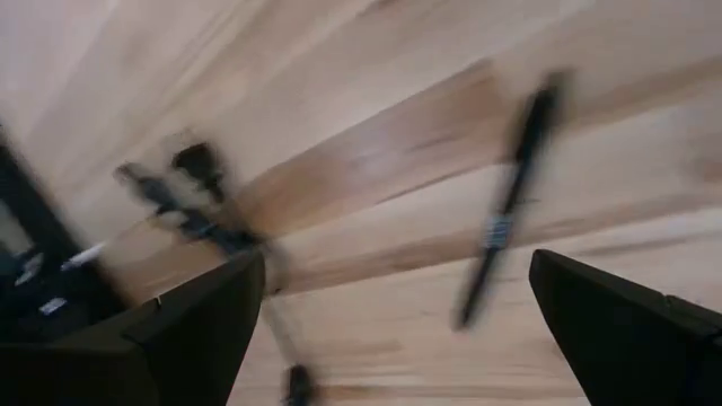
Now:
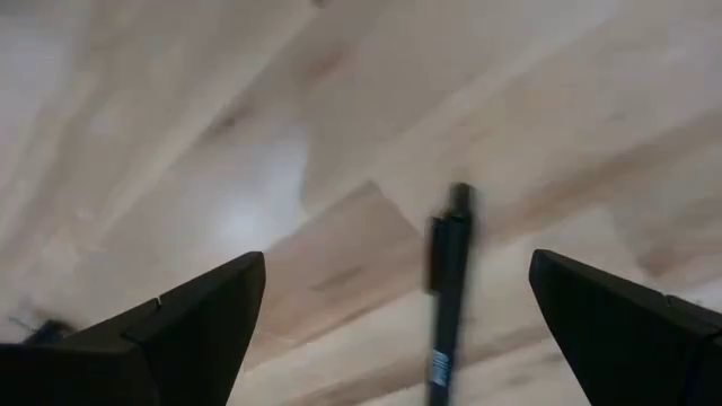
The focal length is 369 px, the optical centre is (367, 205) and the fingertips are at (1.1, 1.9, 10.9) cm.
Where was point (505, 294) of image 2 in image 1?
[572, 182]
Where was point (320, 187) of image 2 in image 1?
[448, 59]
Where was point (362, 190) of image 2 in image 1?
[478, 65]
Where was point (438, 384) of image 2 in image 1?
[488, 252]
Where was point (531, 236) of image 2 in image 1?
[603, 128]
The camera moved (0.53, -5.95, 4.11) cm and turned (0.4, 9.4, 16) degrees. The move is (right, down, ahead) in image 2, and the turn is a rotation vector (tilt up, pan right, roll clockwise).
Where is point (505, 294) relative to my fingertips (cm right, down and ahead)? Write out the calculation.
Match in image 1: (572, 182)
Lens distortion: small
Without the rotation = (572, 182) rotated by (-0.4, -9.4, -16) degrees = (487, 142)
Disparity in y = 142 - 294 = -152 px
Pixels from centre = 142 - 205 = -63 px
Depth = (focal length · move down - pixels from centre · move ahead) / disparity = (369 · (-5.95) - (-63) · 4.11) / (-152) = (-2195.55 - (-258.93)) / (-152) = -1936.62 / (-152) = 12.7 cm
Right of the camera = (x - centre x) · depth / focal length = (505 - 367) · 12.7 / 369 = 4.7 cm
Down from the camera = (y - centre y) · depth / focal length = (294 - 205) · 12.7 / 369 = 3.1 cm
Offset = (right, down, depth) - fingertips = (4.7, 3.1, 12.7) - (1.1, 1.9, 10.9) = (3.6, 1.2, 1.8) cm
Would closing now pinch that exact spot? no
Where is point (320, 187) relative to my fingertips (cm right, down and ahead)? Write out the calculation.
Match in image 1: (448, 59)
Lens distortion: small
Without the rotation = (448, 59) rotated by (-0.4, -9.4, -16) degrees = (345, 56)
Disparity in y = 56 - 187 = -131 px
Pixels from centre = 56 - 205 = -149 px
Depth = (focal length · move down - pixels from centre · move ahead) / disparity = (369 · (-5.95) - (-149) · 4.11) / (-131) = (-2195.55 - (-612.39)) / (-131) = -1583.16 / (-131) = 12.1 cm
Right of the camera = (x - centre x) · depth / focal length = (320 - 367) · 12.1 / 369 = -1.5 cm
Down from the camera = (y - centre y) · depth / focal length = (187 - 205) · 12.1 / 369 = -0.6 cm
Offset = (right, down, depth) - fingertips = (-1.5, -0.6, 12.1) - (1.1, 1.9, 10.9) = (-2.6, -2.5, 1.2) cm
Would closing now pinch that exact spot? no
